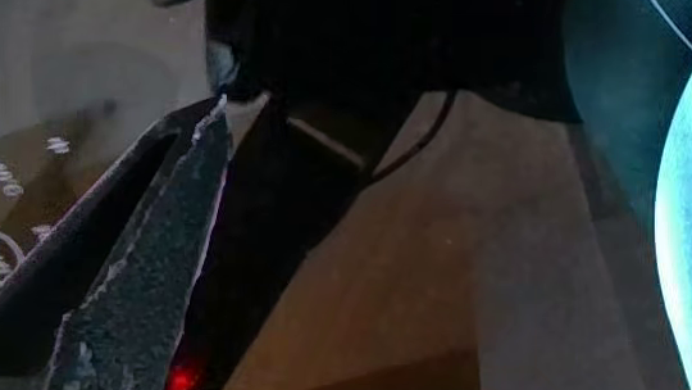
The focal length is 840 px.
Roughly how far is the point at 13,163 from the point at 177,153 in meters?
0.059

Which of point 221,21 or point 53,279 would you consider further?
point 221,21

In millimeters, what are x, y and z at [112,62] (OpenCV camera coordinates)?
(-38, -22, 146)

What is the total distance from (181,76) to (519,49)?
5.8 cm

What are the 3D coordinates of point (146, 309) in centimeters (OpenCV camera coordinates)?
(-2.2, 1.3, 9.9)

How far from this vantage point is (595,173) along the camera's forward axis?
15.3 centimetres

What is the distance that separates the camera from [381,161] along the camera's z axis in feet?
0.502

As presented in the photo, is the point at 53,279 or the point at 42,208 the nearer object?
the point at 53,279

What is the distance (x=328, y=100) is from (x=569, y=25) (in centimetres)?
4.4

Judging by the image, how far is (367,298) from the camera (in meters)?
0.169

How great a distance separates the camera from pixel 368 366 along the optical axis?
0.586 feet

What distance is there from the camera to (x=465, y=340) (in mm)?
175

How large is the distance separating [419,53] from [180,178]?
0.052m

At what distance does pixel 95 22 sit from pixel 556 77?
0.257 ft

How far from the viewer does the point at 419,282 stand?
0.548 ft

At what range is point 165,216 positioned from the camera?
105 mm

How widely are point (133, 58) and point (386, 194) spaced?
0.164ft

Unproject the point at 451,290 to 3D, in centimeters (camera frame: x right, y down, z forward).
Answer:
(2.2, 1.9, 16.8)

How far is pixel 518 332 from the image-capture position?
17.4 cm

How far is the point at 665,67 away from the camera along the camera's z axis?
14.1cm
